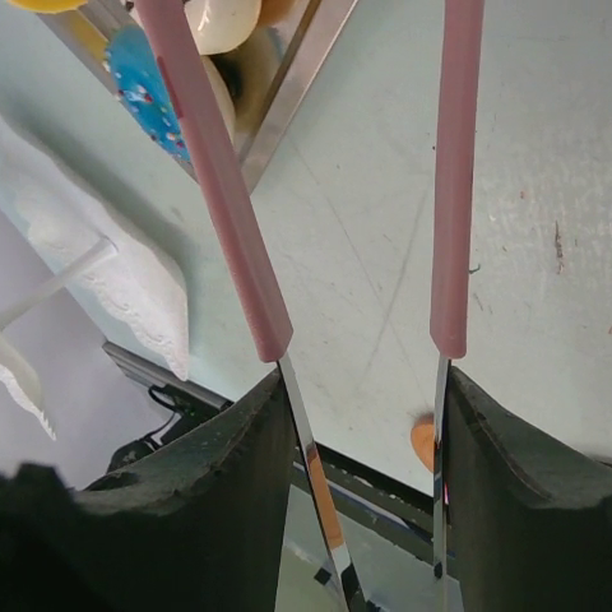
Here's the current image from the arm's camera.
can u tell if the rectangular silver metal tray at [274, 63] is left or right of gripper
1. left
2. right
1.
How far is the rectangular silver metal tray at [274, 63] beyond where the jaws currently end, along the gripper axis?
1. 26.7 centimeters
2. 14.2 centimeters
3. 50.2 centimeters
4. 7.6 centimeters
2.
